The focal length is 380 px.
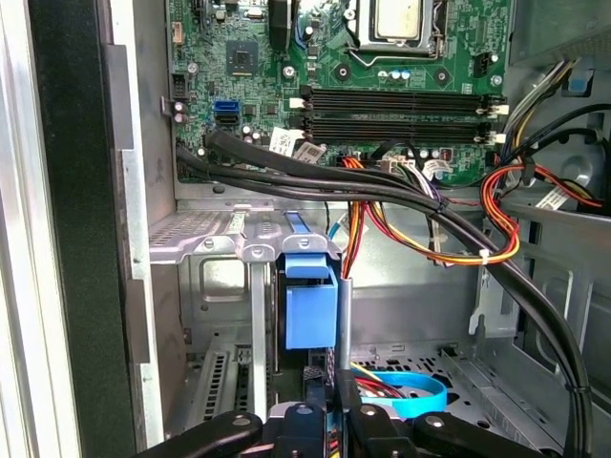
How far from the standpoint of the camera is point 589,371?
231 mm

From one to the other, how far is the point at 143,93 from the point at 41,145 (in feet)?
0.36

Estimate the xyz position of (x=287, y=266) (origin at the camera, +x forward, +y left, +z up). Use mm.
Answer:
(145, 7, -13)

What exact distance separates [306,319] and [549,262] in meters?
0.19

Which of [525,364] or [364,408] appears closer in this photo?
[364,408]

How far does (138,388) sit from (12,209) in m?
0.07

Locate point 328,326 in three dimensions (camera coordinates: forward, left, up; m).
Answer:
(0.156, -0.009, -0.039)

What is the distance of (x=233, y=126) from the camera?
271mm

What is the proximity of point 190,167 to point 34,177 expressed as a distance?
13.6cm

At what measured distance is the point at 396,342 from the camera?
1.118 feet

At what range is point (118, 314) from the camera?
128 millimetres

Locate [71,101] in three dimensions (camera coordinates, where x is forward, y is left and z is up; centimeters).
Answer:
(11.5, 7.2, 4.1)

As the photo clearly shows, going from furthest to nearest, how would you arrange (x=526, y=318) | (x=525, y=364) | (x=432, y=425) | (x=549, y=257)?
(x=526, y=318) > (x=525, y=364) > (x=549, y=257) > (x=432, y=425)

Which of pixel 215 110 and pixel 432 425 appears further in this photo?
pixel 215 110

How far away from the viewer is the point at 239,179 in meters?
0.22

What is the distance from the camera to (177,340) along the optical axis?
27.5 centimetres

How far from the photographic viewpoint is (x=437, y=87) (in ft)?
0.94

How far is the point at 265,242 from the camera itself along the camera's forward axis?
0.15 metres

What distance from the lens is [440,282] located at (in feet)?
1.10

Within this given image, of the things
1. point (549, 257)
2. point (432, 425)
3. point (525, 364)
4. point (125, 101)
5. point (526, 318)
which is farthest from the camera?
point (526, 318)

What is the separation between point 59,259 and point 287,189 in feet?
0.40

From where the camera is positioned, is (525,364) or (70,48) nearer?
(70,48)

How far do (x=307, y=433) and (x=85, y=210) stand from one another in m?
0.10
